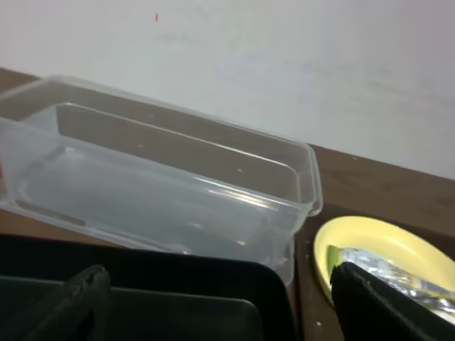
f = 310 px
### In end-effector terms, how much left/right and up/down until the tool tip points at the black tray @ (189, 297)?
26 millimetres to the left, 148 millimetres down

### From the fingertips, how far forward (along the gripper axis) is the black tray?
123 millimetres

